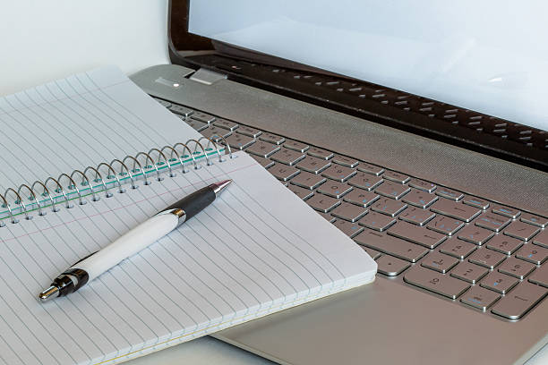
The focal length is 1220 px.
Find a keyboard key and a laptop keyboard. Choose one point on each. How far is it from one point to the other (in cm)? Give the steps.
Keyboard key: at (390, 245), depth ~ 72.4 cm
Laptop keyboard: at (406, 220), depth ~ 74.8 cm
Gap across the image ~ 1.9 cm
Depth gap = 74.8 - 72.4 = 2.4 cm
Distance = sqrt(gap across the image**2 + depth gap**2) = sqrt(1.9**2 + 2.4**2) = 3.1 cm
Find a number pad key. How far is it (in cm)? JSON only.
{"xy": [435, 282], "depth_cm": 69.2}
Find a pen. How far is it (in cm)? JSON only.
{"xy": [132, 241], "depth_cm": 69.9}
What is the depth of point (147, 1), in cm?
102.8
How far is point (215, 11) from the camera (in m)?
0.968
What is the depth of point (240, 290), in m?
0.672
